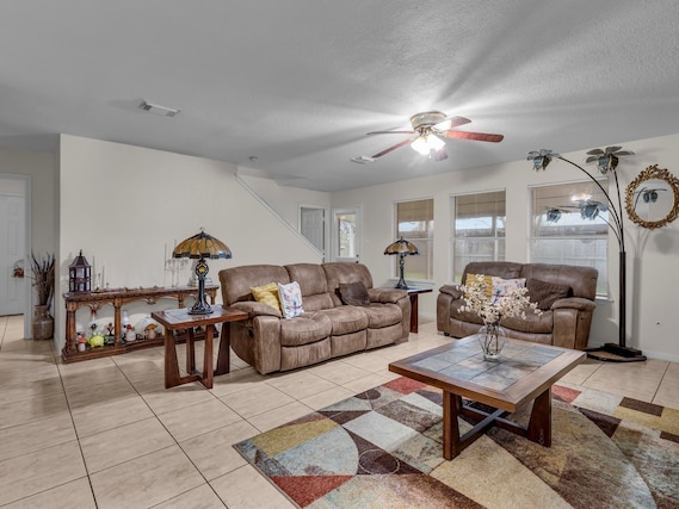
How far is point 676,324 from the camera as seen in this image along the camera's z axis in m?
4.15

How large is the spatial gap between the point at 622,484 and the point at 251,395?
246 cm

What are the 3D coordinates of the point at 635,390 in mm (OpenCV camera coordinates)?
(2579, 1189, 3299)

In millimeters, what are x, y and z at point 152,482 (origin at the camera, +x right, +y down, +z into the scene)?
(-999, 1212, 1896)

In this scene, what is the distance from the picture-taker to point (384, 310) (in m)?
4.40

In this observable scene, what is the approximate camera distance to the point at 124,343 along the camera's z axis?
415 centimetres

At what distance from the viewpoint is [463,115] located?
11.2 ft

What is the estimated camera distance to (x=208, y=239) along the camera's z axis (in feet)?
11.1

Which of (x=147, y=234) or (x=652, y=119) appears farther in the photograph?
(x=147, y=234)

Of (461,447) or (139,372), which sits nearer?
(461,447)

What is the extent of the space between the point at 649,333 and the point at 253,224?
5213 millimetres

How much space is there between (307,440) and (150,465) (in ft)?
3.01

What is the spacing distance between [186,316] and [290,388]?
3.64ft

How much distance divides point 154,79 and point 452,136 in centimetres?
245

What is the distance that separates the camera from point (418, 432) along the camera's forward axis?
2.46 metres

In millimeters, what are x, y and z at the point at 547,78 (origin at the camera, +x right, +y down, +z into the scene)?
(1491, -1274, 2693)

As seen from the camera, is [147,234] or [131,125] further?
[147,234]

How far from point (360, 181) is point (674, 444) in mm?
5397

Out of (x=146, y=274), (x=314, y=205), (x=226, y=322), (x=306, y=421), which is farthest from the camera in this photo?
(x=314, y=205)

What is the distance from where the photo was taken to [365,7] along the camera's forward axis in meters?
1.92

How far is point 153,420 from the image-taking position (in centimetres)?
257

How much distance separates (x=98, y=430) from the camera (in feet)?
7.86

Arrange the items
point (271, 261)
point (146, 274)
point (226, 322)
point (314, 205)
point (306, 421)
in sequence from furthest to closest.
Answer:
point (314, 205)
point (271, 261)
point (146, 274)
point (226, 322)
point (306, 421)
